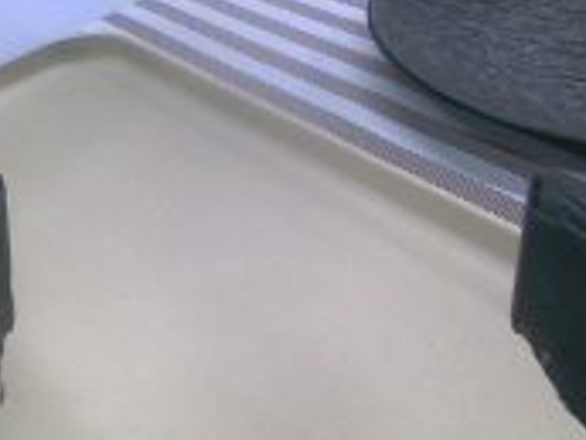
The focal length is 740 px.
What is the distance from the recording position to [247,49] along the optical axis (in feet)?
1.143

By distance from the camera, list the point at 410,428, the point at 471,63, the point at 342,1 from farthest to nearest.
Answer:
the point at 342,1 > the point at 471,63 > the point at 410,428

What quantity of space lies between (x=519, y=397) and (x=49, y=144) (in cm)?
19.9

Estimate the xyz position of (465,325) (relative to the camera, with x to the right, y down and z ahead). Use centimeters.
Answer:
(4.6, 2.8, 21.2)

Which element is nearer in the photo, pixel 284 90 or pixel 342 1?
pixel 284 90

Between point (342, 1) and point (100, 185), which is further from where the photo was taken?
point (342, 1)

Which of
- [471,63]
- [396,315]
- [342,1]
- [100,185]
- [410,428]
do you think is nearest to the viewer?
[410,428]

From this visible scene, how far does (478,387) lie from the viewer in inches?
7.78

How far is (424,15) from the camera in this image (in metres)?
0.327

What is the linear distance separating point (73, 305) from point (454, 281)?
0.378ft

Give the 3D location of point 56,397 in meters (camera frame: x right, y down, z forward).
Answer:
(-0.065, 0.049, 0.201)

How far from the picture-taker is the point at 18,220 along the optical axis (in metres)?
0.259

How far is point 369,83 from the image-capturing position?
317 millimetres

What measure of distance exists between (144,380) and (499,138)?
15.7 centimetres

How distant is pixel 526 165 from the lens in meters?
0.267

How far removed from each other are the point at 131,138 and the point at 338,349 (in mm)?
134

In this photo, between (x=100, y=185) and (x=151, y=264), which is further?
(x=100, y=185)

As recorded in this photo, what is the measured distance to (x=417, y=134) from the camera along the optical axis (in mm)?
285

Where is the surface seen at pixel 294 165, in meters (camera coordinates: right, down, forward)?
(0.000, -0.020, 0.271)

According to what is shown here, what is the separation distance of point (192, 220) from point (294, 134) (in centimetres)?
5.3

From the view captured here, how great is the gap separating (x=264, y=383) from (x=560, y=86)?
16.9cm

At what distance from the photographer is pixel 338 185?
26.1 cm

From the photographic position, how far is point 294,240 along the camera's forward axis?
0.243 metres
